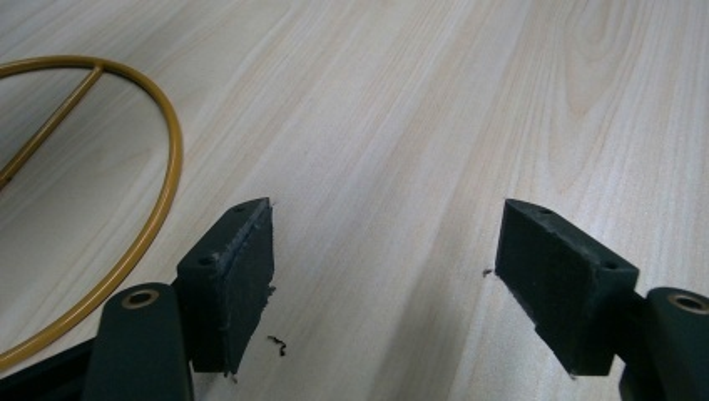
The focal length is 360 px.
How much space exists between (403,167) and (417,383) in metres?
0.082

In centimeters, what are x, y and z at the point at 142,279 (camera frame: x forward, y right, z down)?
(13.6, -8.0, 3.0)

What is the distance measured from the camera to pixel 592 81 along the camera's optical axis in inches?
6.81

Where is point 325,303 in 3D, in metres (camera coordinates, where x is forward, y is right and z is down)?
(0.130, -0.011, 0.037)

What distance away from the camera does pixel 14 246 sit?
14.5 centimetres

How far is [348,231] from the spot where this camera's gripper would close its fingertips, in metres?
0.032

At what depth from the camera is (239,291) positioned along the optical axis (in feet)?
0.252

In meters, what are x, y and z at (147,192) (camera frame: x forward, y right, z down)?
(0.154, -0.088, -0.003)

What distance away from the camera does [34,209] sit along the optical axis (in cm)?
15.2

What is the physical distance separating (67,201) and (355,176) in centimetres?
12.3

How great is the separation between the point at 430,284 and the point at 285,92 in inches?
4.47

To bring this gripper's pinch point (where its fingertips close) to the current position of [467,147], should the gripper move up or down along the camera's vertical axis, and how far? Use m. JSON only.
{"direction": "up", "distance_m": 0.031}

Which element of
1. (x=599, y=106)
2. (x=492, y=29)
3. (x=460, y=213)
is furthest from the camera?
(x=492, y=29)

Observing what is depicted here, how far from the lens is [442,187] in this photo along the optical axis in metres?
0.149

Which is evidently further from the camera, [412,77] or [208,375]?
[412,77]

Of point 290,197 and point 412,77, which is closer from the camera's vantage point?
point 290,197

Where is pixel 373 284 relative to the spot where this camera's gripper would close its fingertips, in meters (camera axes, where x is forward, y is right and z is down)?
(0.018, -0.003, 0.023)

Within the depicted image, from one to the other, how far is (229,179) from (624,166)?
16.6 cm

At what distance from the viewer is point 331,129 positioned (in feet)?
0.545

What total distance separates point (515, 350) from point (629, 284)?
0.211ft

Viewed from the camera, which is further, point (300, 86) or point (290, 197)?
point (300, 86)

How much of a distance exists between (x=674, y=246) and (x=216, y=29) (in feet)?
0.776

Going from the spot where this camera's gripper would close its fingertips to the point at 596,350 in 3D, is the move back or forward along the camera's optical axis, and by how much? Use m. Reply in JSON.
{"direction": "back", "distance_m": 0.044}

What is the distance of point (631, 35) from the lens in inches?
7.31

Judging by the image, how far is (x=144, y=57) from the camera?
0.636 ft

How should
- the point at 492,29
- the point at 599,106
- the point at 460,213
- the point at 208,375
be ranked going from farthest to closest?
the point at 492,29, the point at 599,106, the point at 460,213, the point at 208,375

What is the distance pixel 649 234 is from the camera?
13.6 centimetres
